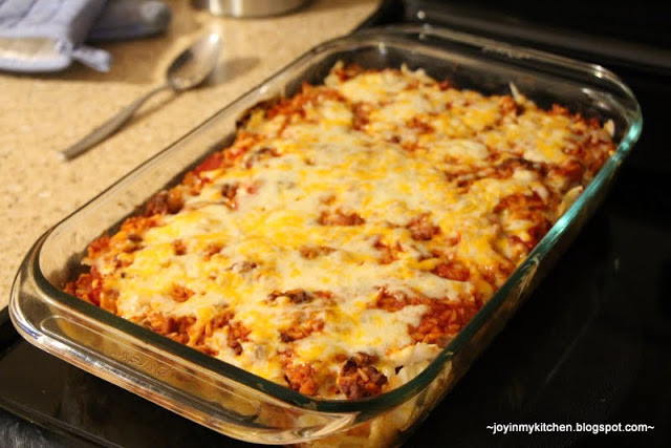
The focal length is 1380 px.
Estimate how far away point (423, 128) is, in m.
0.913
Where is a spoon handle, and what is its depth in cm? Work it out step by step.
Location: (109, 126)
Edges: (65, 157), (168, 84)
Span in the image = sqrt((168 - 65)**2 + (157 - 84)**2) = 126 px
Physical span ~ 9.0 cm
Distance = focal length * physical span / span in the image = 1380 * 9.0 / 126 = 98.6 cm
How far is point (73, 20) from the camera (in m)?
1.065
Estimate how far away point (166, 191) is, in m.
0.847
